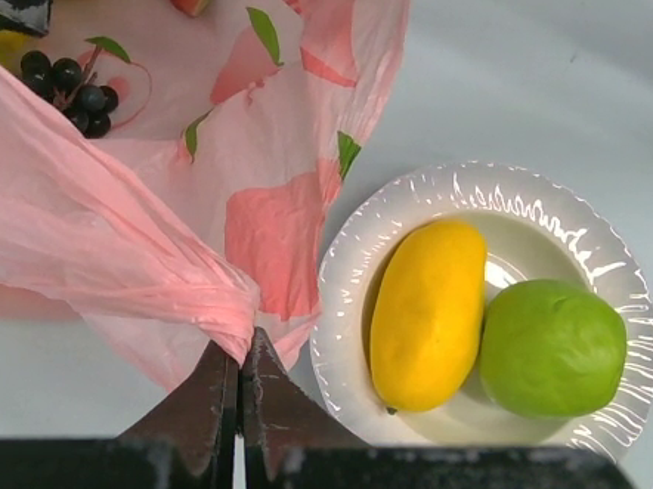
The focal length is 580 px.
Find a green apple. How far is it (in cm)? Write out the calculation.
Position in the image: (553, 353)
Endpoints: (542, 417), (564, 283)
Size in the image = √((564 - 542)² + (417 - 283)²) = 136 px
Actual size ≈ 7.3 cm
Depth = focal length × actual size / size in the image = 580 × 7.3 / 136 = 31.1 cm
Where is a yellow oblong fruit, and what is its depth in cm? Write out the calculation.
Position in the image: (430, 299)
Endpoints: (414, 411), (441, 221)
Size in the image = √((441 - 414)² + (411 - 221)²) = 192 px
Actual size ≈ 11.2 cm
Depth = focal length × actual size / size in the image = 580 × 11.2 / 192 = 33.8 cm
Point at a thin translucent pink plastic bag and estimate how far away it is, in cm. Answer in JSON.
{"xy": [172, 231], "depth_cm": 14.6}
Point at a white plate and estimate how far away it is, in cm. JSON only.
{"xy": [542, 232], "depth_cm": 35.8}
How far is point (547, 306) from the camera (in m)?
0.30
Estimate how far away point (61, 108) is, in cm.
37.8
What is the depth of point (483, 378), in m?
0.32
